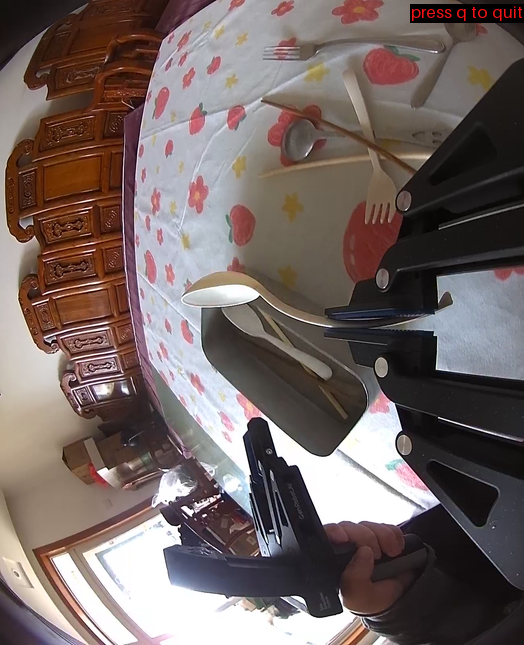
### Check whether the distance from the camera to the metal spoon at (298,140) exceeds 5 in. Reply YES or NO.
YES

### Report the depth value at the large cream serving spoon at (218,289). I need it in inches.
5.9 in

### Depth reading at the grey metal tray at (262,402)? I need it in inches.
10.9 in

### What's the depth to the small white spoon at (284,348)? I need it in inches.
10.9 in

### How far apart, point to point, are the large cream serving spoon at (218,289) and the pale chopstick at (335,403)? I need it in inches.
7.1 in

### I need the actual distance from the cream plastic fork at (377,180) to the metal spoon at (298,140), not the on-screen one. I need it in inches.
3.3 in

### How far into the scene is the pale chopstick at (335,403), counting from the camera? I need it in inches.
10.0 in

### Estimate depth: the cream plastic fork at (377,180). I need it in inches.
6.1 in

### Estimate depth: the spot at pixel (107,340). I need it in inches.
50.9 in

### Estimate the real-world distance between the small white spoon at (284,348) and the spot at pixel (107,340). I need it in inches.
57.1 in

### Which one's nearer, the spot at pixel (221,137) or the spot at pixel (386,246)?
the spot at pixel (386,246)

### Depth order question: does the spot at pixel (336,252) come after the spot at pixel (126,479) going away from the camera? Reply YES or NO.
NO

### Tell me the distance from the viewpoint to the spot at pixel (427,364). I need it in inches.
2.6 in

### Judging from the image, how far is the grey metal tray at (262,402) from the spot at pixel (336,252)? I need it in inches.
7.2 in

